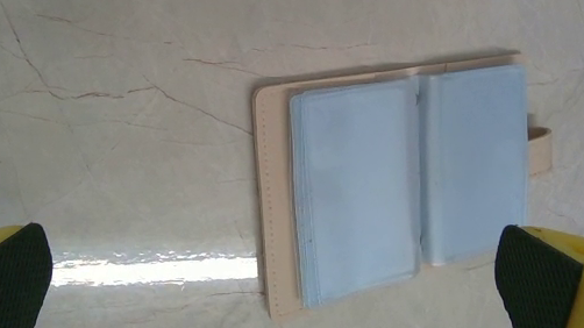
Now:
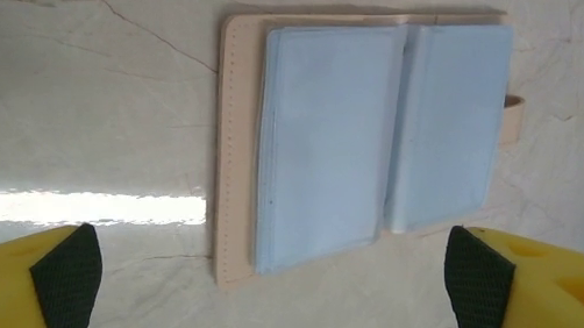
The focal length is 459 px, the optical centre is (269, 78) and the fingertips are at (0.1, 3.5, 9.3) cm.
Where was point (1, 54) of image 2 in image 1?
[88, 136]
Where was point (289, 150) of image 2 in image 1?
[321, 195]
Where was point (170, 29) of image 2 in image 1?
[211, 104]
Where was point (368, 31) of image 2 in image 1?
[380, 87]
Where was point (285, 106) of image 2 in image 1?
[313, 158]
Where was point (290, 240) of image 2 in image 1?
[334, 274]
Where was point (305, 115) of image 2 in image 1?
[332, 163]
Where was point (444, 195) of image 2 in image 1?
[480, 228]
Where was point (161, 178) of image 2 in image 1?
[215, 225]
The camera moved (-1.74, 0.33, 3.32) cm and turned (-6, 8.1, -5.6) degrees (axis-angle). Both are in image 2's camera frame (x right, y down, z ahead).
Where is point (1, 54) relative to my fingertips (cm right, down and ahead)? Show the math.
In image 1: (88, 136)
Lens distortion: small
Corrected for the turn = (88, 136) rotated by (6, -8.1, 5.6) degrees = (7, 68)
Shift in y = 68 - 54 = 14 px
Pixels from centre = 68 - 78 = -10 px
Depth = (focal length × move down - pixels from centre × move ahead) / shift = (459 × 0.33 - (-10) × 3.32) / 14 = (151.47 - (-33.2)) / 14 = 184.67 / 14 = 13.2 cm
Right of the camera = (x - centre x) × depth / focal length = (1 - 269) × 13.2 / 459 = -7.7 cm
Down from the camera = (y - centre y) × depth / focal length = (54 - 78) × 13.2 / 459 = -0.7 cm
Offset = (right, down, depth) - fingertips = (-7.7, -0.7, 13.2) - (0.1, 3.5, 9.3) = (-7.8, -4.2, 3.9) cm
Between the fingers? no
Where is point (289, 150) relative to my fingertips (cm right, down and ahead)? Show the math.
In image 1: (321, 195)
Lens distortion: small
Corrected for the turn = (321, 195) rotated by (6, -8.1, 5.6) degrees = (246, 146)
Shift in x = 246 - 289 = -43 px
Pixels from centre = 246 - 269 = -23 px
Depth = (focal length × move right - pixels from centre × move ahead) / shift = (459 × (-1.74) - (-23) × 3.32) / (-43) = (-798.66 - (-76.36)) / (-43) = -722.3 / (-43) = 16.8 cm
Right of the camera = (x - centre x) × depth / focal length = (289 - 269) × 16.8 / 459 = 0.7 cm
Down from the camera = (y - centre y) × depth / focal length = (150 - 78) × 16.8 / 459 = 2.6 cm
Offset = (right, down, depth) - fingertips = (0.7, 2.6, 16.8) - (0.1, 3.5, 9.3) = (0.6, -0.9, 7.5) cm
Between the fingers? no
